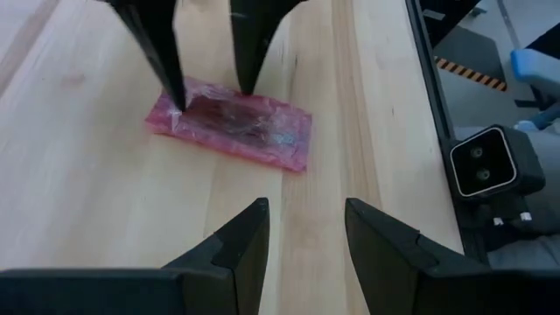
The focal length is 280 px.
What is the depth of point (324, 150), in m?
0.21
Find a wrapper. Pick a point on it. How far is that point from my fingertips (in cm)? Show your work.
Where the fingertips would meet: at (308, 209), depth ≈ 11.0 cm
Wrapper: at (251, 126), depth ≈ 20.5 cm
Forward = object depth - fingertip depth = 20.5 - 11.0 = 9.5 cm
Right of the fingertips ≈ -3.2 cm
Down from the fingertips ≈ -4.3 cm
Distance = √(forward² + right² + down²) = √(9.5² + (-3.2)² + (-4.3)²) = 10.9 cm
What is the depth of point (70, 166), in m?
0.16
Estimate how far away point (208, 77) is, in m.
0.21
